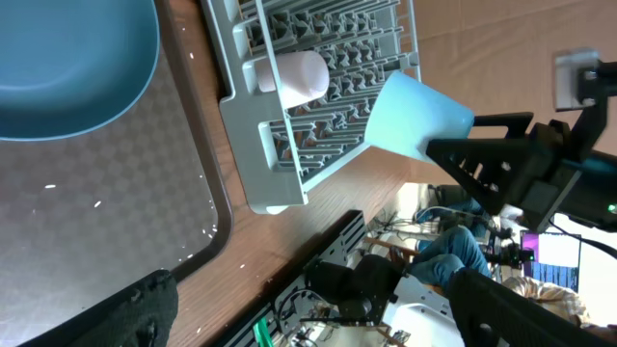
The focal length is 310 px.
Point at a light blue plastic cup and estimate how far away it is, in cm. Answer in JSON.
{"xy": [416, 116], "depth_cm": 27.8}
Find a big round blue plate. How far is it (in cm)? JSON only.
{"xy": [80, 43], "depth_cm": 27.7}
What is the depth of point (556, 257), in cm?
248.9
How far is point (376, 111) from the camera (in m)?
0.286
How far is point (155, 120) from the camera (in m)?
0.334
